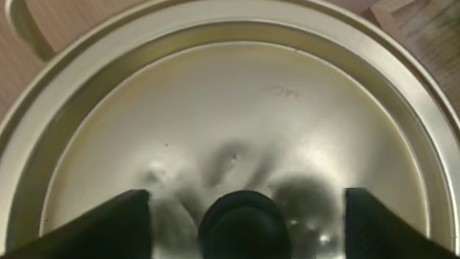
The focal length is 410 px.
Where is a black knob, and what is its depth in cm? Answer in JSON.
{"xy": [243, 242], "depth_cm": 10.9}
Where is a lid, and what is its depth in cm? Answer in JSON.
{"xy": [263, 105], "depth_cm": 14.4}
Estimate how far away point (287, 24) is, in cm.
14.7
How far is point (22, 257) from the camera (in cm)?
7.3
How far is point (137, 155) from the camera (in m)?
0.136
